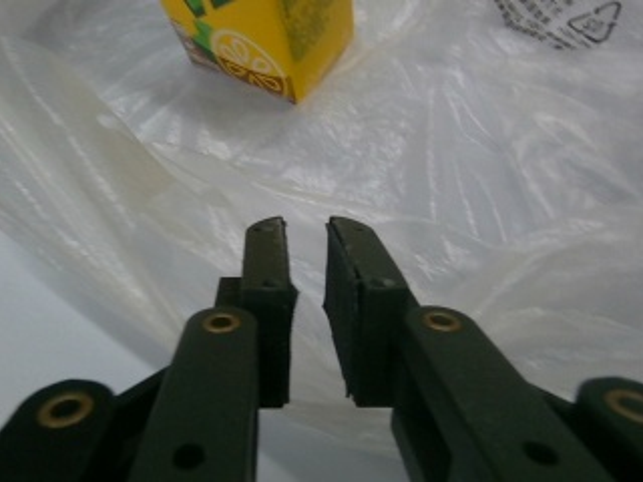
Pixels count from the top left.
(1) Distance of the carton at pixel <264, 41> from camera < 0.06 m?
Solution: nope
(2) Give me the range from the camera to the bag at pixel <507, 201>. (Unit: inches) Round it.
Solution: About 6 in.
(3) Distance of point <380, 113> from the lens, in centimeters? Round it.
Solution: Close to 17 cm.
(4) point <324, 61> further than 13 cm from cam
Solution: yep
